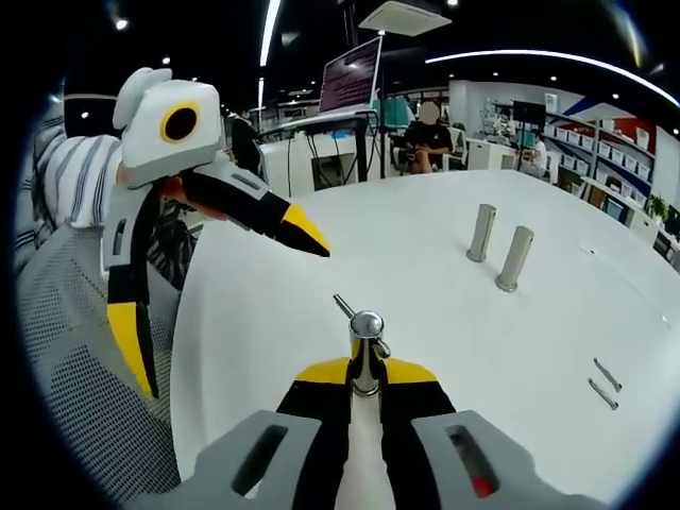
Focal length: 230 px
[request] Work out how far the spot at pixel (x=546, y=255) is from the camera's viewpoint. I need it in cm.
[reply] 23.1 cm.
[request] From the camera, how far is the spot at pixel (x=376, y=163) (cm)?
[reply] 194.4 cm.
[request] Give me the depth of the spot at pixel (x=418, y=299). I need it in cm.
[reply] 19.2 cm.
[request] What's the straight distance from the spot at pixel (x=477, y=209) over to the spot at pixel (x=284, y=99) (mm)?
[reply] 6038 mm.
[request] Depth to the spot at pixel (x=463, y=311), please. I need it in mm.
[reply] 173 mm.
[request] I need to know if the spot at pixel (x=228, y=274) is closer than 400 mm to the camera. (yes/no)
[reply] Yes.
